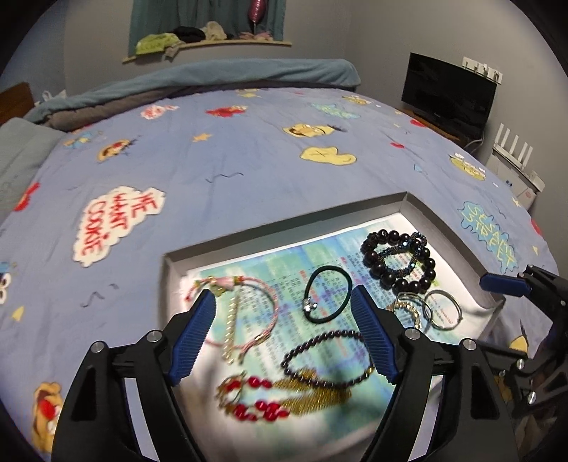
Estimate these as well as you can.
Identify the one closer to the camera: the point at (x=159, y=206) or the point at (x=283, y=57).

point at (x=159, y=206)

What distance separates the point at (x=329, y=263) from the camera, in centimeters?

21.3

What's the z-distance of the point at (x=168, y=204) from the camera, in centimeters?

26.5

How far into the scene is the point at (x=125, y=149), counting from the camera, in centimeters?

39.2

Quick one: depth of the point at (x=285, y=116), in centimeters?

53.5

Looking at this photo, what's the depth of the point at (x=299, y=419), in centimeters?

11.1

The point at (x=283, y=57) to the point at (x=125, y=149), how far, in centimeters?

207.6

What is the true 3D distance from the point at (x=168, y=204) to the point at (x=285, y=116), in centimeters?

42.2

